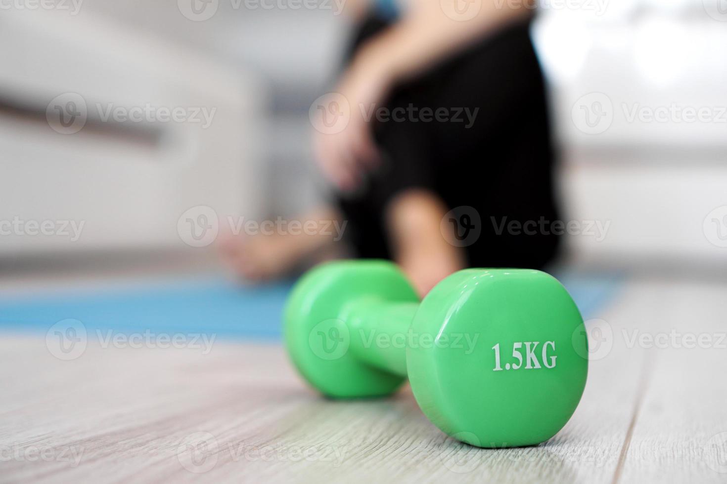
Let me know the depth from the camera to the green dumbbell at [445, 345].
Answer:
The camera is 44.7 centimeters from the green dumbbell at [445, 345].
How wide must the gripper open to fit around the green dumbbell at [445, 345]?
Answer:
Just about 6.5 centimeters.
